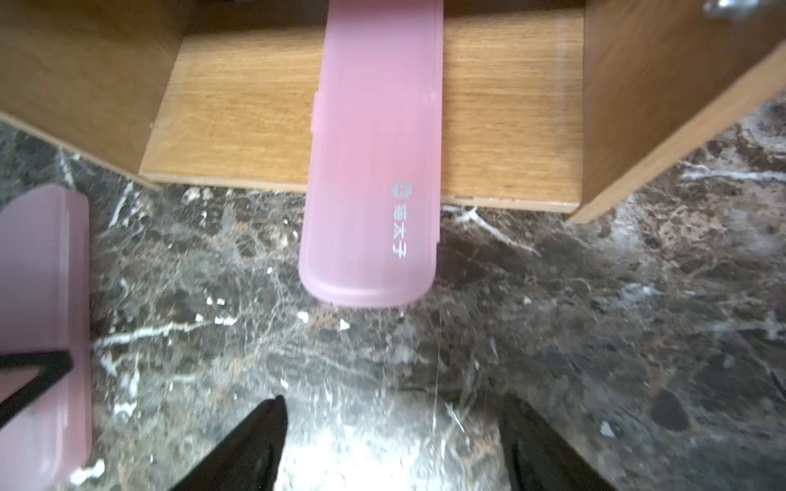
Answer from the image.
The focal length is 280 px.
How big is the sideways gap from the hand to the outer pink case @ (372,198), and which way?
Left 1.1 centimeters.
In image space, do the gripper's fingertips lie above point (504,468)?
Yes.
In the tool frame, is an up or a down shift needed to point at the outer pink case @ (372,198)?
Up.
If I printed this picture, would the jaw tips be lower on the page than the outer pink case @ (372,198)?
Yes.
